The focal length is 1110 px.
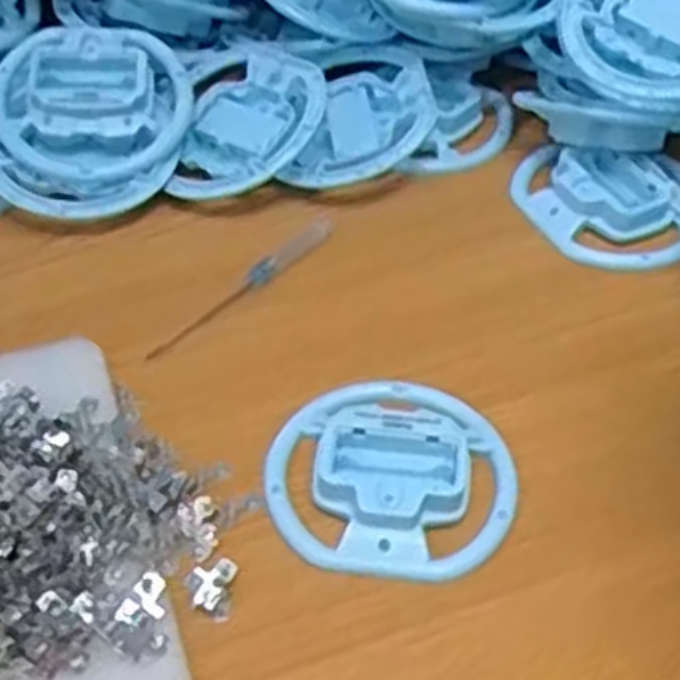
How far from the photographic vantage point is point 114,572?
42.1cm

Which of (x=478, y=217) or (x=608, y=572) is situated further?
(x=478, y=217)

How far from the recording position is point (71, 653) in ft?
1.32

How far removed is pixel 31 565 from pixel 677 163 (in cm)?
40.8

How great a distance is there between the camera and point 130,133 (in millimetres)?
595

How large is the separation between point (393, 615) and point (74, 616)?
12.1 centimetres

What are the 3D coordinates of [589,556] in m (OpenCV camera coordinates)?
(0.101, 0.087, 0.448)

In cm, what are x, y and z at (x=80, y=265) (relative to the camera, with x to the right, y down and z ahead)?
(-13.5, -3.9, 57.8)

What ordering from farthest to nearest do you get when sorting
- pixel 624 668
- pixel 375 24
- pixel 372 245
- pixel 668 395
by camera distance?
pixel 375 24 → pixel 372 245 → pixel 668 395 → pixel 624 668

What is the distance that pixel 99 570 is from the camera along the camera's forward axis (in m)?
0.42

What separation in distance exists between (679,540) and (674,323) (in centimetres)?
12.3

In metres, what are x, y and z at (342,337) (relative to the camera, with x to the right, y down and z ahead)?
(0.001, -0.001, 0.531)

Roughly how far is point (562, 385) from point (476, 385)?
40mm

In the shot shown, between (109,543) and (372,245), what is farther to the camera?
(372,245)

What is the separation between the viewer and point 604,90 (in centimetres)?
58.9

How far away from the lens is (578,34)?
58.1 cm

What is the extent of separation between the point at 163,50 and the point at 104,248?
4.80 inches

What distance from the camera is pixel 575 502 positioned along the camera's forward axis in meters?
0.47

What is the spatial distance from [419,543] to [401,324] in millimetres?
130

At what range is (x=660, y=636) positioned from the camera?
42.5 cm

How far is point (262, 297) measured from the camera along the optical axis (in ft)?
1.80

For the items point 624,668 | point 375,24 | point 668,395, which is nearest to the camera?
point 624,668

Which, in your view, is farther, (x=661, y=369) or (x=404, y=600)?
(x=661, y=369)
